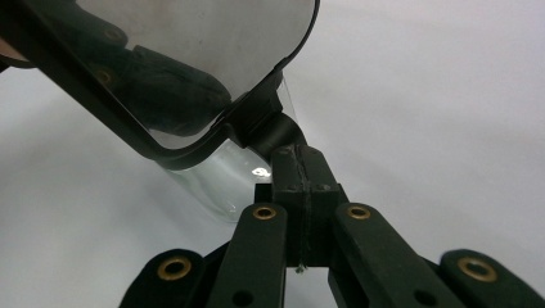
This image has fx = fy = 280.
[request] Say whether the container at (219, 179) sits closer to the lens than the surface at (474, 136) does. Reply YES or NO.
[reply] NO
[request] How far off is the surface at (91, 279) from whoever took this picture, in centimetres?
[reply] 17.5
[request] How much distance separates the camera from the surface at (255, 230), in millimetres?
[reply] 63
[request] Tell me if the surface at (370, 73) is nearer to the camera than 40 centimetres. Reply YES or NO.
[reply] YES
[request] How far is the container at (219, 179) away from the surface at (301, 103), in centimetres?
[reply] 8.3
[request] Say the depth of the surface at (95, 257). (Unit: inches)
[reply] 7.2
